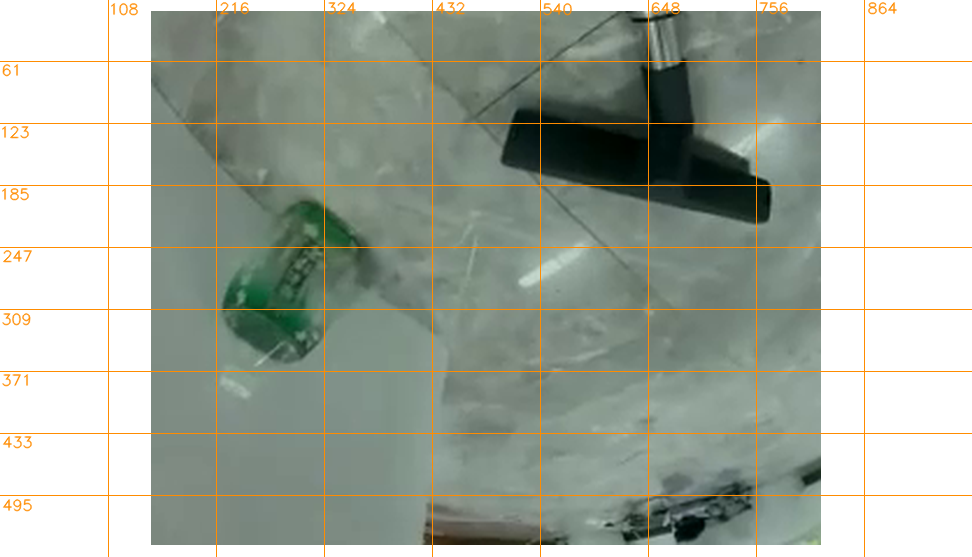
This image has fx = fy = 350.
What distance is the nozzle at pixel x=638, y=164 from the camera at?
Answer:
25.6 centimeters from the camera.
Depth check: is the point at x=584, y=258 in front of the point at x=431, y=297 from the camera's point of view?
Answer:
yes
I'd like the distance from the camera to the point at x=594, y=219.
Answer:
36.7 centimeters, roughly.
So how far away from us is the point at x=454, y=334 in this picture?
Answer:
About 57.1 centimeters from the camera.
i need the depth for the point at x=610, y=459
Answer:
108.7 centimeters or so.
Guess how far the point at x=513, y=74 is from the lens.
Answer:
Around 26.6 centimeters.
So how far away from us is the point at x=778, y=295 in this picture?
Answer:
Around 44.1 centimeters.
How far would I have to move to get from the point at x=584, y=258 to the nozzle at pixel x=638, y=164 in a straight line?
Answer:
Best guess: 17.1 centimeters.
